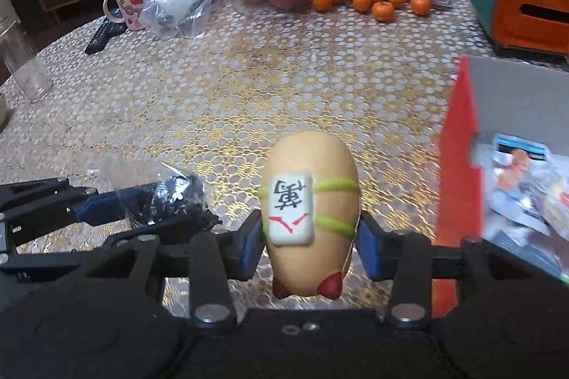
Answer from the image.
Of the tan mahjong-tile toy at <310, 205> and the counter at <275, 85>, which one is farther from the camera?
The counter is deeper.
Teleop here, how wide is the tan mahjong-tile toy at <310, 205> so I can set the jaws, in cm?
3.8 cm
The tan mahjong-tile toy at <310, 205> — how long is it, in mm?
67 mm, roughly.
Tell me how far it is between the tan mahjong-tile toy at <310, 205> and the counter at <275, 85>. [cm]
Somewhere around 31.4 cm.
